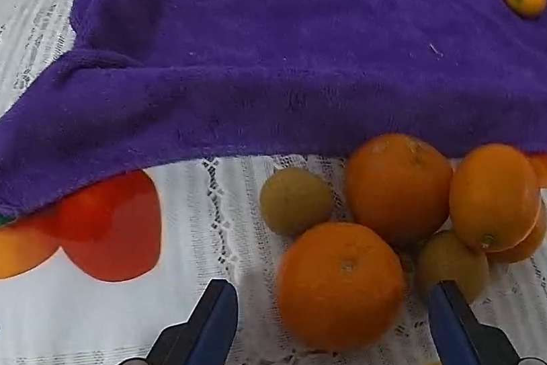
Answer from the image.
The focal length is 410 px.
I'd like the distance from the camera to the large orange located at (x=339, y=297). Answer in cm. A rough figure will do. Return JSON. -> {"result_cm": 11}
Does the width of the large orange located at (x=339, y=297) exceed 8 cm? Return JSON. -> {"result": false}
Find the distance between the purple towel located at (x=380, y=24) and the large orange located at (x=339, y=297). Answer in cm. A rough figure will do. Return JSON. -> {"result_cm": 17}
